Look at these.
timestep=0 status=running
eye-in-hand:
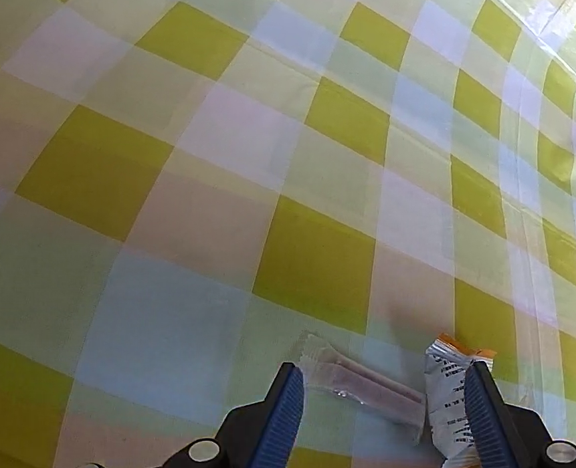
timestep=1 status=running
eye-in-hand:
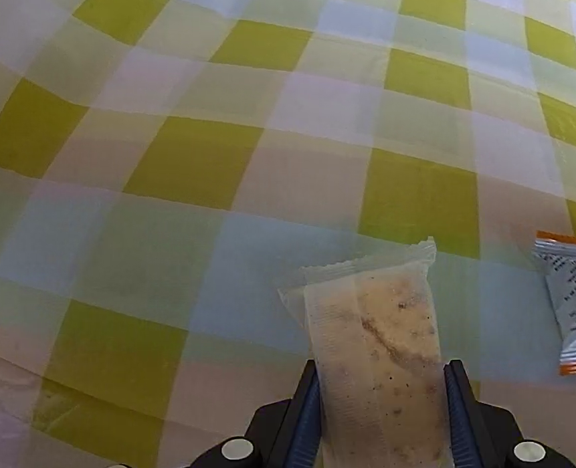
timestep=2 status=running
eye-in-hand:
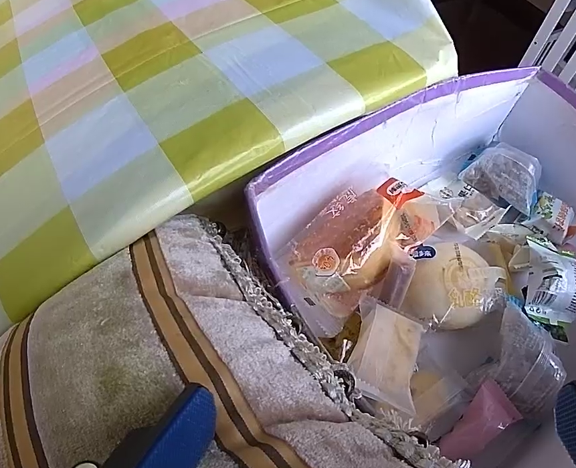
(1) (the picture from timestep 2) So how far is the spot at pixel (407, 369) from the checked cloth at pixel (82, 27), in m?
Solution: ~0.351 meters
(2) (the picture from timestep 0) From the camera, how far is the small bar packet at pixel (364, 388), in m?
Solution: Around 0.158 meters.
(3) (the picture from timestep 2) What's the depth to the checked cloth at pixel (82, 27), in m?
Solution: Close to 0.273 meters.
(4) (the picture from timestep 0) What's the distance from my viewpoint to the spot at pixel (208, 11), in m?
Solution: 0.244 meters.
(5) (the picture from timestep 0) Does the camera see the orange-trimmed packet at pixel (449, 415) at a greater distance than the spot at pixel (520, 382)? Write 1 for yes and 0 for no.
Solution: 0
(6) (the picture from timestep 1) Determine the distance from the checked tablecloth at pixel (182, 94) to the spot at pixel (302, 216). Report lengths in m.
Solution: approx 0.114 meters
